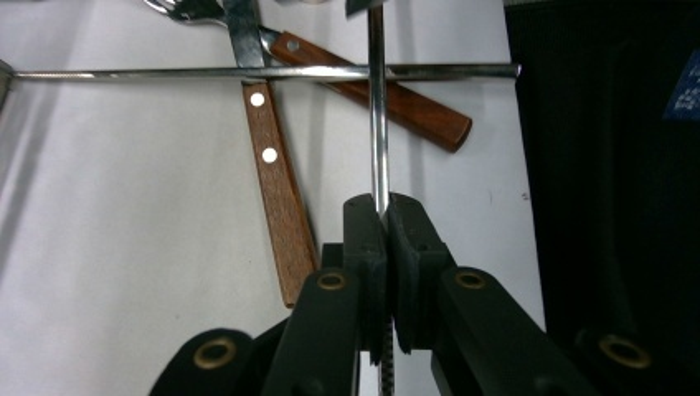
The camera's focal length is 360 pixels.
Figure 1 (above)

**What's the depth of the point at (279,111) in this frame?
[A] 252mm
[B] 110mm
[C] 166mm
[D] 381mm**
[C]

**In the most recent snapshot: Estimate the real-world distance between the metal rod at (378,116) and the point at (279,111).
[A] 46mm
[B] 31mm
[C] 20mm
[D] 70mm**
[D]

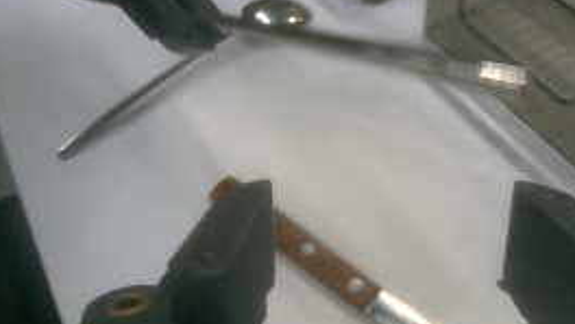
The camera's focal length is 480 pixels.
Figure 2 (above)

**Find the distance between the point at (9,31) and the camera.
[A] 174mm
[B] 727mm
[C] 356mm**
[C]

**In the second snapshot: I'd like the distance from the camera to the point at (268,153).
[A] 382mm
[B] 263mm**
[B]

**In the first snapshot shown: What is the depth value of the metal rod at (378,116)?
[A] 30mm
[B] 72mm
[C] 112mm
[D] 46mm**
[C]

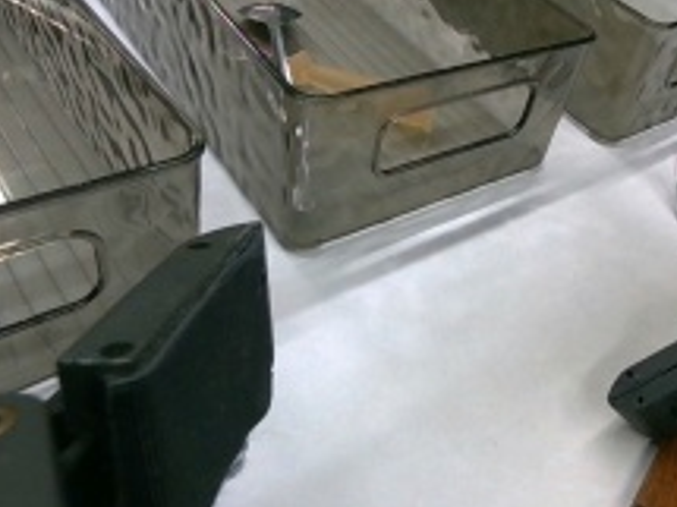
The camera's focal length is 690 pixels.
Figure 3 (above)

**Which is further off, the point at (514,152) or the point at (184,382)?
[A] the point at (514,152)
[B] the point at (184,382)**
[A]

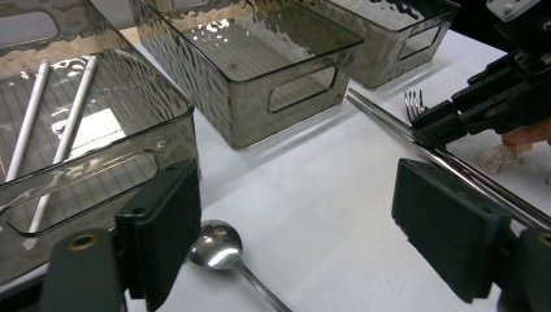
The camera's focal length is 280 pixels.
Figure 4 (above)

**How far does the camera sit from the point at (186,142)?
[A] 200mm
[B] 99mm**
[A]

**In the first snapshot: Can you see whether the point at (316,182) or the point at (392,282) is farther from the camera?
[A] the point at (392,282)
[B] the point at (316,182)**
[B]

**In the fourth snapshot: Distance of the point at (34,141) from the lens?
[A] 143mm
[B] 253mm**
[B]

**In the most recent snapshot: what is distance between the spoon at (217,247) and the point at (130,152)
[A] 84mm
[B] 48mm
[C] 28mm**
[A]

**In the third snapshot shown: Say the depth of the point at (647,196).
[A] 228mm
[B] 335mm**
[B]

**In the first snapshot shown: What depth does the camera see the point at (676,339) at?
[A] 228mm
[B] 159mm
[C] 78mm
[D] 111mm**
[B]

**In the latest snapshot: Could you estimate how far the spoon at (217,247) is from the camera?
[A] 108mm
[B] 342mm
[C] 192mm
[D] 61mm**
[C]

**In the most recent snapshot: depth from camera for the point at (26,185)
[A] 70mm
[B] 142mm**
[B]

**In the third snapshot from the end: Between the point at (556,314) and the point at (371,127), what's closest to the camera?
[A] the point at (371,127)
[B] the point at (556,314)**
[B]

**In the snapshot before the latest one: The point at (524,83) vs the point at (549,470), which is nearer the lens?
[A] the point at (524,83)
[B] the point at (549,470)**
[B]

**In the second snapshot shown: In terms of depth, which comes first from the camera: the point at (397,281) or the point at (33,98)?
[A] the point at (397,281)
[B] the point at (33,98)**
[A]

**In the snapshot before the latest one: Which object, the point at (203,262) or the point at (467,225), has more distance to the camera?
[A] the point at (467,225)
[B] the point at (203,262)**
[A]

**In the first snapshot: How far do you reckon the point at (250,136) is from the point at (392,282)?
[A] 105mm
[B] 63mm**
[A]

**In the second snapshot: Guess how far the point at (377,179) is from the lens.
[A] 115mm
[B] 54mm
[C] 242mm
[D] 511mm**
[C]

